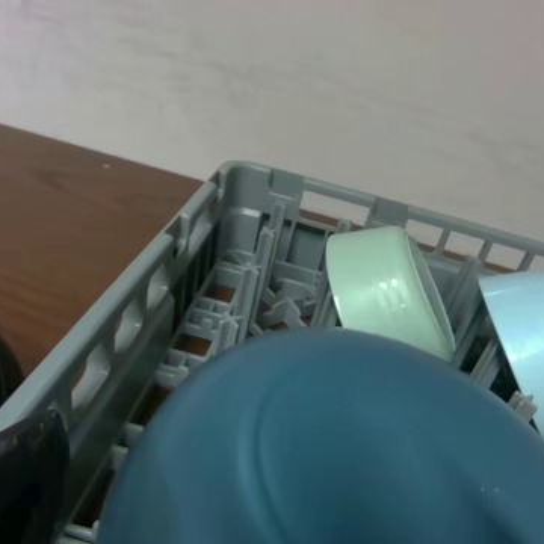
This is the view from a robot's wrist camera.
Input: How far ahead of the fingertips is the blue bowl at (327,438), measured along the gripper's pointing direction? Round it. Reply in plain English.
Output: Counting only the direction the gripper points, the blue bowl is ahead of the jaw tips by 6 cm.
